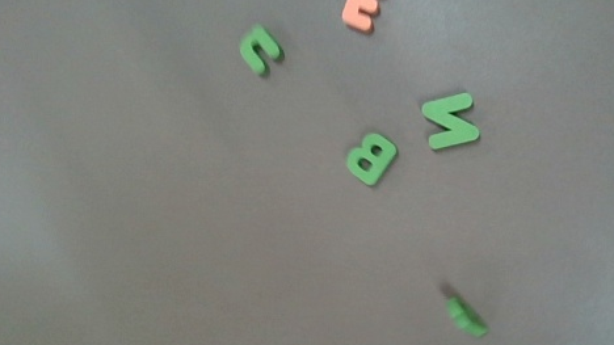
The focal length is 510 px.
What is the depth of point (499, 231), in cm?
33.6
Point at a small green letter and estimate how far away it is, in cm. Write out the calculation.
Position in the image: (370, 159)
Edges: (357, 176), (385, 138)
Apparent size = √((385 - 357)² + (176 - 138)²) = 47 px
Physical size ≈ 3.1 cm
Distance = focal length · physical size / apparent size = 510 · 3.1 / 47 = 33.6 cm
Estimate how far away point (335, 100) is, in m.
0.34
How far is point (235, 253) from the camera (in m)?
0.38
